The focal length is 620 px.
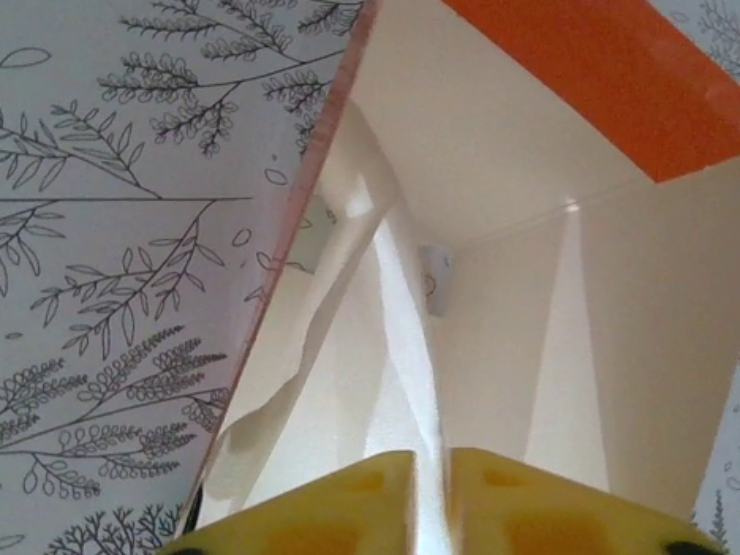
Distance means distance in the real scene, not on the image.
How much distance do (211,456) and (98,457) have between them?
0.03 m

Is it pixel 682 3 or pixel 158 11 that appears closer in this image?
pixel 158 11

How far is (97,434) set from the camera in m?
0.16

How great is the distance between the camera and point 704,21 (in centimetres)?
27.2

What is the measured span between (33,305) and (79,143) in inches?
1.69

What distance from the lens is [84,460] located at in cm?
15.9

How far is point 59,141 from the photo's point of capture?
0.534ft

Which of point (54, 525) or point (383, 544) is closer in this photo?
point (383, 544)

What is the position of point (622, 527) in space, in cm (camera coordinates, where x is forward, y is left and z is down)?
(6.6, -2.7, 2.7)

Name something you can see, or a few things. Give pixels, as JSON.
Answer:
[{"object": "open box", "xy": [611, 293]}, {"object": "coffee filter", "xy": [391, 323]}]

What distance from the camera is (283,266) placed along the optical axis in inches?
7.19

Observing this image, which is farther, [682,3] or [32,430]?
[682,3]

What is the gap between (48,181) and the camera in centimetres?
16.1

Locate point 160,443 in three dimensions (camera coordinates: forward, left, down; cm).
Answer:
(16.6, 5.4, 4.2)

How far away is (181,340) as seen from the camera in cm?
17.0

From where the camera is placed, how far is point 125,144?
16.9 centimetres
